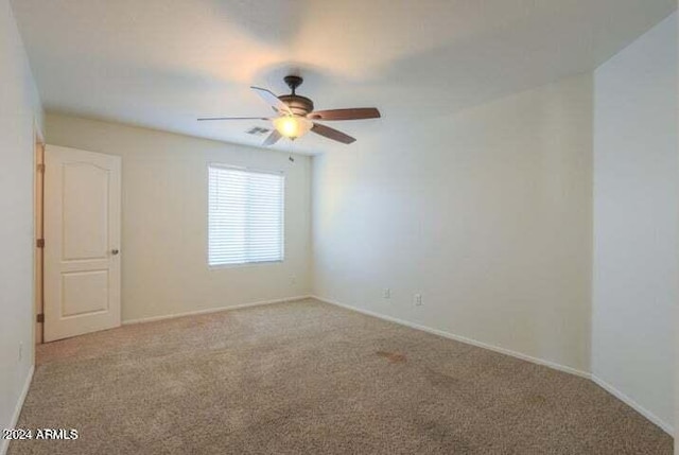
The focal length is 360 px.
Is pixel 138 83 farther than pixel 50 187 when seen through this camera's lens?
No

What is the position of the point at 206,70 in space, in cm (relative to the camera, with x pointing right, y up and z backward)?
(-108, 128, -293)

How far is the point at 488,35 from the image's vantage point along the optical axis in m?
2.41

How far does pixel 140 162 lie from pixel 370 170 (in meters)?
2.99

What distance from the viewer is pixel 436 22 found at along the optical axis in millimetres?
2262

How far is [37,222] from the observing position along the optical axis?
12.3 ft

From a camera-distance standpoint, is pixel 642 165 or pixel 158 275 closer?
pixel 642 165

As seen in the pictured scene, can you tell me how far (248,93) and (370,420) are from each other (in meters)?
2.96

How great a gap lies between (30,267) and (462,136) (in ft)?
13.5

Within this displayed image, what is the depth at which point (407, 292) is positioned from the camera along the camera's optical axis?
4.52 meters

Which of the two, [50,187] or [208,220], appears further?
[208,220]

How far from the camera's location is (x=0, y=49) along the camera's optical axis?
1880mm

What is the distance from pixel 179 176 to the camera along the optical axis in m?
4.86

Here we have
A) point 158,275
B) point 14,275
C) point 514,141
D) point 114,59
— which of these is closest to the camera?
point 14,275

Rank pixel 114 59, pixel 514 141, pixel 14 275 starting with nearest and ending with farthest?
1. pixel 14 275
2. pixel 114 59
3. pixel 514 141

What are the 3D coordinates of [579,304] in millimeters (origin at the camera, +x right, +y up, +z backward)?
(1986, -640, -2982)

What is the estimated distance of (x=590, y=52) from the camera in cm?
262

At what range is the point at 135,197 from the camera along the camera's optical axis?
4.51m

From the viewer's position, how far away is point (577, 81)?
2986mm

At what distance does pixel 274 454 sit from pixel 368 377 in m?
1.16

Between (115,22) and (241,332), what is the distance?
315 centimetres

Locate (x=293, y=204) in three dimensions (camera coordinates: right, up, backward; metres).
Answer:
(-0.77, 0.39, -6.03)

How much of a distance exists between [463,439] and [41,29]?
145 inches
